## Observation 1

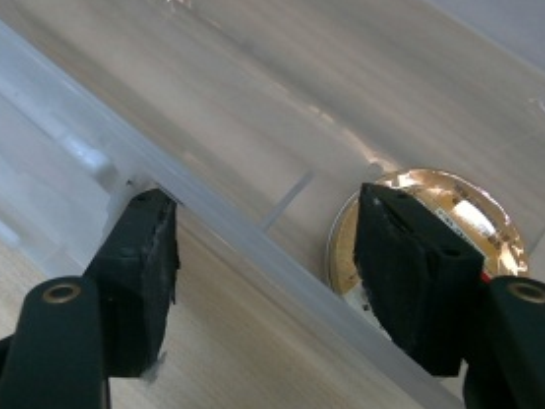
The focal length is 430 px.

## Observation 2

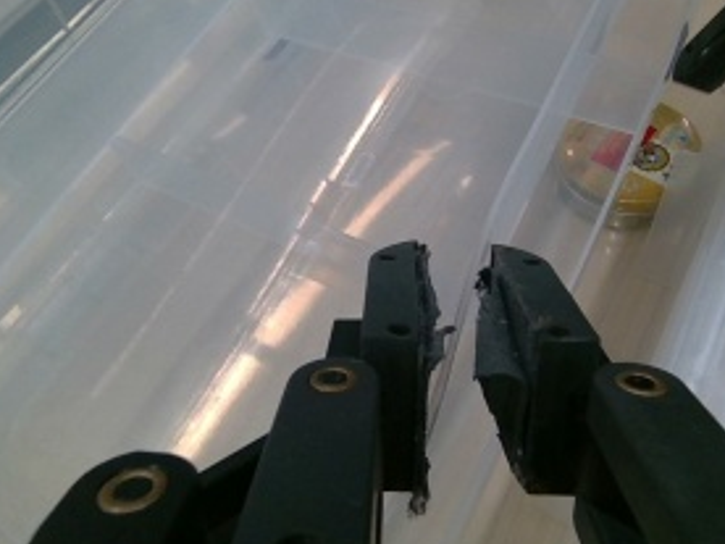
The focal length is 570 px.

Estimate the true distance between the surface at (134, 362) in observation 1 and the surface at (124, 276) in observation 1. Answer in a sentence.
Between the surface at (134, 362) in observation 1 and the surface at (124, 276) in observation 1, the distance is 16 millimeters.

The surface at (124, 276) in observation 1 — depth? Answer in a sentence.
Relative to the camera, the surface at (124, 276) in observation 1 sits at a depth of 67 millimeters.

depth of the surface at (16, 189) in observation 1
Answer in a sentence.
Looking through the camera, the surface at (16, 189) in observation 1 is about 167 millimeters away.

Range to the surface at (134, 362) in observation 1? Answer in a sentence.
The surface at (134, 362) in observation 1 is at a depth of 71 millimeters.

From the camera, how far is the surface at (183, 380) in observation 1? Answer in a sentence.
Relative to the camera, the surface at (183, 380) in observation 1 sits at a depth of 162 millimeters.

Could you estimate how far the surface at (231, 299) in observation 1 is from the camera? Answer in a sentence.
The distance from the camera to the surface at (231, 299) in observation 1 is 170 millimeters.

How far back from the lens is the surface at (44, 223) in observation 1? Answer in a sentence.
Along the camera's viewing axis, the surface at (44, 223) in observation 1 is 166 millimeters out.

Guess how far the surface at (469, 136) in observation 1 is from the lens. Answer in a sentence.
The picture puts the surface at (469, 136) in observation 1 at a depth of 199 millimeters.

